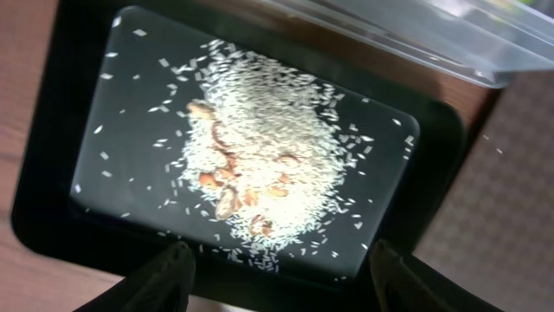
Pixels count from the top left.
what's the side-to-side gap from the fingers to the black tray @ x=110, y=245
Left: 12.8 cm.

What advance is still needed to bring the fingertips level with the black tray @ x=110, y=245?
9.0 cm.

